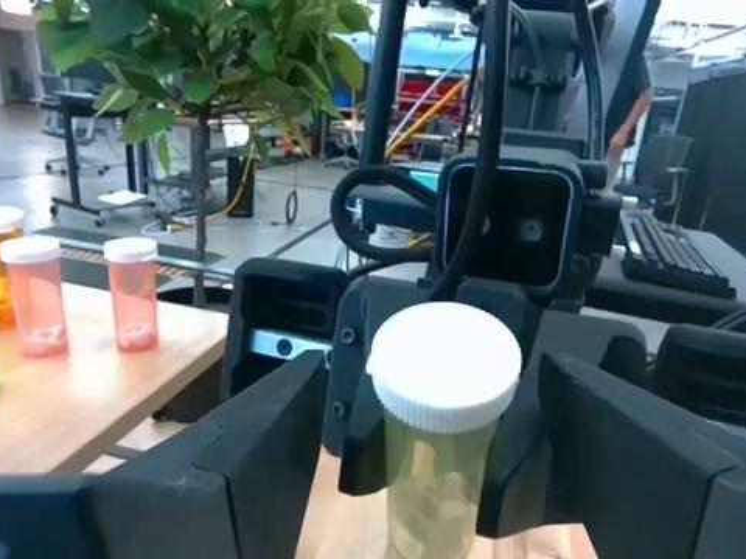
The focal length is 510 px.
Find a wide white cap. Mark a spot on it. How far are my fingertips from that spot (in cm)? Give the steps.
Where the fingertips would meet: pixel (435, 371), depth: about 11.0 cm
Wide white cap: pixel (132, 249), depth: about 27.8 cm
Forward = object depth - fingertip depth = 27.8 - 11.0 = 16.8 cm
Right of the fingertips: about -15.2 cm
Down from the fingertips: about -3.8 cm
Total distance = sqrt(forward^2 + right^2 + down^2) = sqrt(16.8^2 + (-15.2)^2 + (-3.8)^2) = 23.0 cm
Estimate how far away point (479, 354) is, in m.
0.088
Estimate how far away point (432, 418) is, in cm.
8.2
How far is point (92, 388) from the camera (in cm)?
25.3
